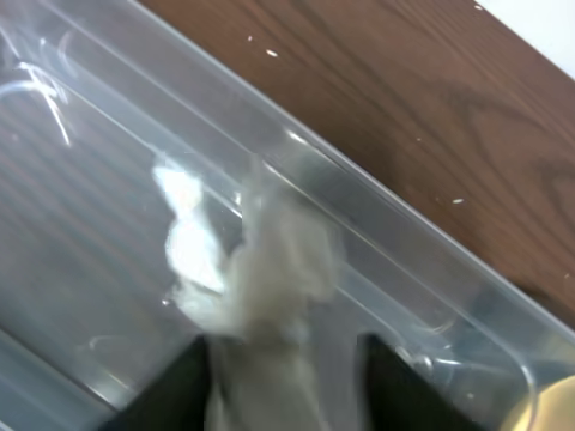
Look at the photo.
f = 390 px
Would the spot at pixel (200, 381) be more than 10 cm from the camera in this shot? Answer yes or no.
no

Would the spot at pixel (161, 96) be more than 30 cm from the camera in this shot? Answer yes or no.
no

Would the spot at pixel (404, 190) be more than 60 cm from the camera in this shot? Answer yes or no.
no

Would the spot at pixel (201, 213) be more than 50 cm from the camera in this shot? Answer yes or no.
no

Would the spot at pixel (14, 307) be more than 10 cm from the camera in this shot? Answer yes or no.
yes

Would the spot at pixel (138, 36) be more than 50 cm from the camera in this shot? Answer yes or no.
no

